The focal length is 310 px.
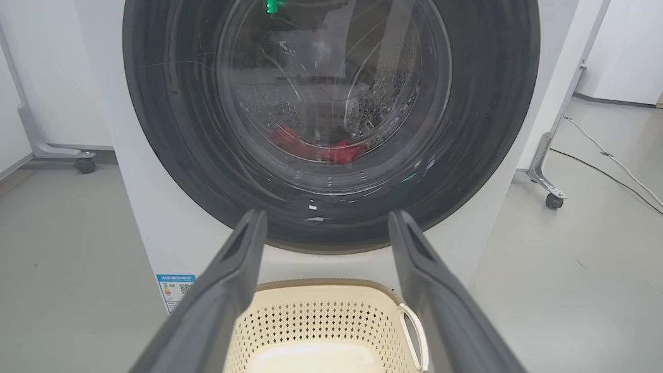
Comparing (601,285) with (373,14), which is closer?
(373,14)

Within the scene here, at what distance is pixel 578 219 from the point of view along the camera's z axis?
941mm

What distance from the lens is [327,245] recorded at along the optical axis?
425mm

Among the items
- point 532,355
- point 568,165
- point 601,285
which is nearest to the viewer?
point 532,355

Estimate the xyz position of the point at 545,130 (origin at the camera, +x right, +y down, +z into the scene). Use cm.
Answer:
(72.0, -18.8, 101.7)

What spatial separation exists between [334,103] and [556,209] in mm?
934

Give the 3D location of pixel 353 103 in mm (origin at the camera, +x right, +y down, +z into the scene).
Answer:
(30, -112, 416)

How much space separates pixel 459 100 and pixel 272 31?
22.9 centimetres

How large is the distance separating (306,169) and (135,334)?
40.9cm

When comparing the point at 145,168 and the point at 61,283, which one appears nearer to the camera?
the point at 145,168

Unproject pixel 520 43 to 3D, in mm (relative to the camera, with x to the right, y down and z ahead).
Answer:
(194, -147, 304)

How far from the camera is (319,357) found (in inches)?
20.09

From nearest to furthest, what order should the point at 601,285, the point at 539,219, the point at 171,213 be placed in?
1. the point at 171,213
2. the point at 601,285
3. the point at 539,219

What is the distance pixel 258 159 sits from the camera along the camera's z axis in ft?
1.35

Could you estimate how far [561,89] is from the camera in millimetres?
937

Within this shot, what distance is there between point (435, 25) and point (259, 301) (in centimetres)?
44.2

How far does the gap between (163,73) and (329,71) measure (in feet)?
0.62

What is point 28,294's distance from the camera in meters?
0.56

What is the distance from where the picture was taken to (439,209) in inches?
15.75

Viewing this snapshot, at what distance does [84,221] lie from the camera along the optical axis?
2.439 ft

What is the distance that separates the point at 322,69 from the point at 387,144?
14.0cm

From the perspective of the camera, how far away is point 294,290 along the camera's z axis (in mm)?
486
